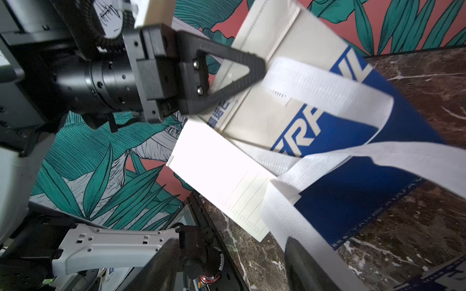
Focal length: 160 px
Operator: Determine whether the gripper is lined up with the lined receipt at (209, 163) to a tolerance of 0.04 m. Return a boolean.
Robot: true
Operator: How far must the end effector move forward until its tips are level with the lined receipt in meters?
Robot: 0.098 m or so.
